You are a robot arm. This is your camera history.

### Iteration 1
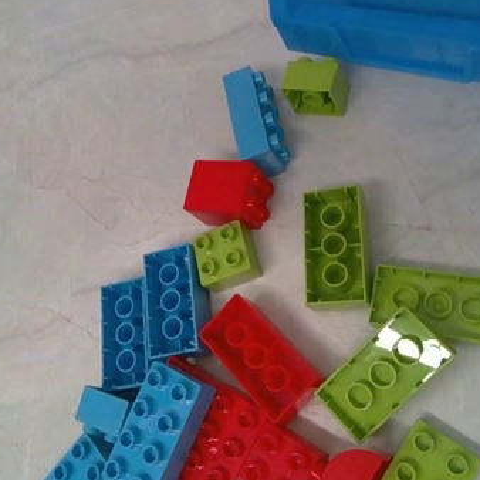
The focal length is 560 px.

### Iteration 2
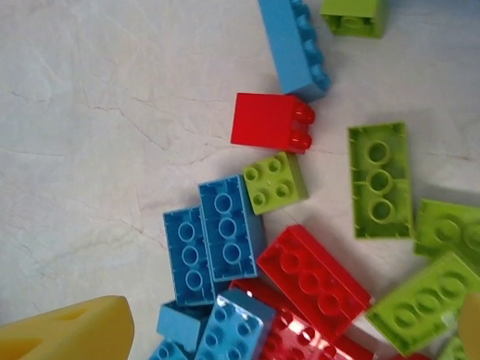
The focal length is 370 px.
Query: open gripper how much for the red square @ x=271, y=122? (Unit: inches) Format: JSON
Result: {"result_in": 1.2}
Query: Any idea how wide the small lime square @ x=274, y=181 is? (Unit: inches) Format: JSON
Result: {"result_in": 1.4}

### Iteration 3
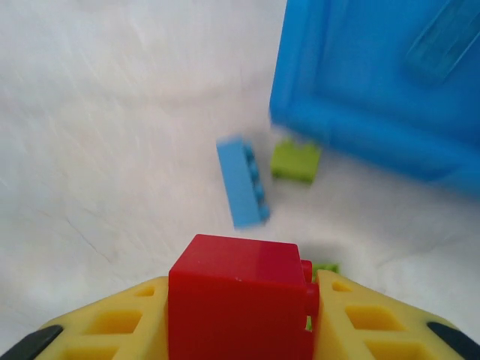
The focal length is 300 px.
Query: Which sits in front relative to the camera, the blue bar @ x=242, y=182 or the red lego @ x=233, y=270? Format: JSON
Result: {"result": "red lego"}
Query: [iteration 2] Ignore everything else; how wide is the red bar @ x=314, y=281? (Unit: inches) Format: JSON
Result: {"result_in": 1.4}
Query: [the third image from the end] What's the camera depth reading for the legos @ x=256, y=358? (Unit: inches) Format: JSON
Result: {"result_in": 11.5}
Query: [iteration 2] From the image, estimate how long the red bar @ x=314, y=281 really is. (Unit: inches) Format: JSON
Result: {"result_in": 2.5}
